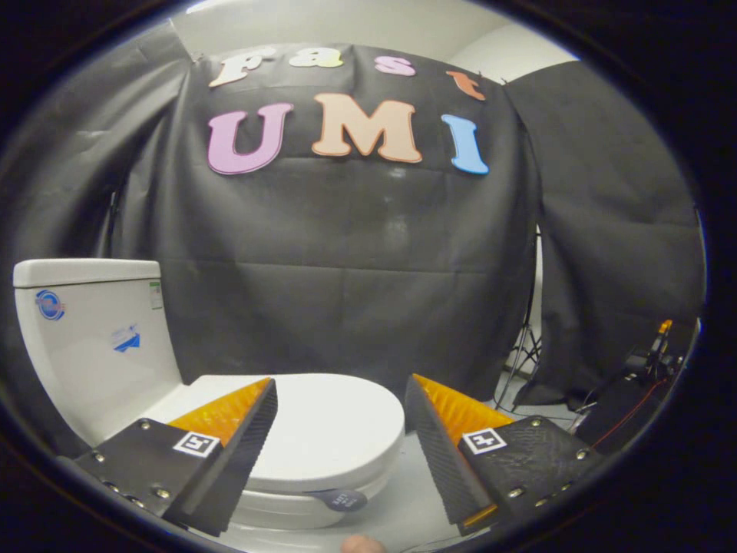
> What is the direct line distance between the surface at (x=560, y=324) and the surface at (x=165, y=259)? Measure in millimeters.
1620 millimeters
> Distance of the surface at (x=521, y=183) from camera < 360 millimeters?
no
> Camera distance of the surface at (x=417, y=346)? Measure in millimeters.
793 millimeters
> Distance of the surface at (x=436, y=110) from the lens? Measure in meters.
0.786 meters
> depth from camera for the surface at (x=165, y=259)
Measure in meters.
0.646 meters
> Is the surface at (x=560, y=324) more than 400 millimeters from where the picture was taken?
yes
